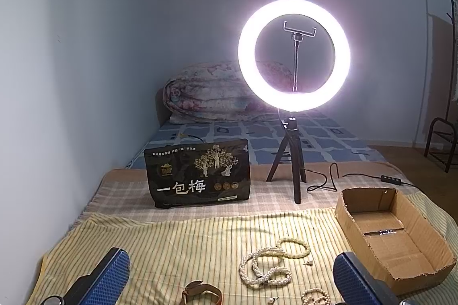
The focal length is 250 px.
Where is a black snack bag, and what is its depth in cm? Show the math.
Location: (184, 173)
Edge pixels: (147, 178), (249, 169)
Size in pixels = sqrt((249 - 147)**2 + (178 - 169)**2) = 102 px
Actual size ~ 23.5 cm
Distance from the camera = focal length * actual size / size in pixels = 250 * 23.5 / 102 = 57.6 cm
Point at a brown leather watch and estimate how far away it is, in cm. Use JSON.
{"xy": [198, 287], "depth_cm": 35.2}
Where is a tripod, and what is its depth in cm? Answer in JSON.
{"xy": [291, 135], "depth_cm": 57.3}
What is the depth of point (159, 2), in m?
1.134
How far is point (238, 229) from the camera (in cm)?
49.6
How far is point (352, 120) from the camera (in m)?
1.837
